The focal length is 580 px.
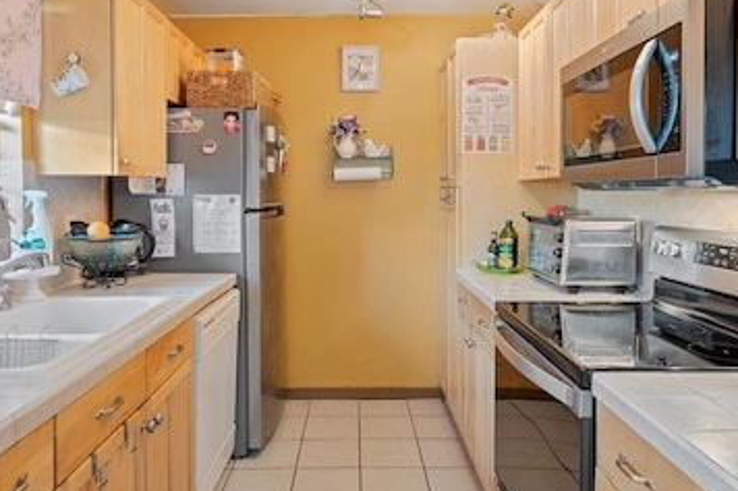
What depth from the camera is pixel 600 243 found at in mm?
2303

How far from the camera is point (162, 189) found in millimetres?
2855

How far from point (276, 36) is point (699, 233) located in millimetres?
2727

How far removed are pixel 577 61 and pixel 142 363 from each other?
1774mm

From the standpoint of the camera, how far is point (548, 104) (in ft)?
8.46

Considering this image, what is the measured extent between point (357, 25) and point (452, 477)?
8.76 feet

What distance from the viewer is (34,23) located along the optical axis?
82.8 inches

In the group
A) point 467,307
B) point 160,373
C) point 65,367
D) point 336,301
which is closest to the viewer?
point 65,367

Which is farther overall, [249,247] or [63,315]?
[249,247]

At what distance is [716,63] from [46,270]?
2141 mm

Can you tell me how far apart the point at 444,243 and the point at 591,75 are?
1.67 metres

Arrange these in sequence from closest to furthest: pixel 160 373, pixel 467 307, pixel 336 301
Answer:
pixel 160 373 → pixel 467 307 → pixel 336 301

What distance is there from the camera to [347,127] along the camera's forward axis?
11.7 feet

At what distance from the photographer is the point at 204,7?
3466 millimetres

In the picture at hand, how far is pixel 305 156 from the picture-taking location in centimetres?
370

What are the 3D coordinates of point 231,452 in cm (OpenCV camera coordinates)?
(-68, 101, 288)

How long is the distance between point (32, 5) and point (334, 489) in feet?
7.67

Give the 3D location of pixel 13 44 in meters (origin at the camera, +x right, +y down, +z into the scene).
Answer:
(-1.25, -0.71, 1.98)

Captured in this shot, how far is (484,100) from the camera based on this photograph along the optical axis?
3039 mm

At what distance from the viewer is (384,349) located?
379 centimetres

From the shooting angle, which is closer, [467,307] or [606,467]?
[606,467]

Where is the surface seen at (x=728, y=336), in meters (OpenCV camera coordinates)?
(0.99, 0.25, 1.64)

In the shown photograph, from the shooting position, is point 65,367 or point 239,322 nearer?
point 65,367
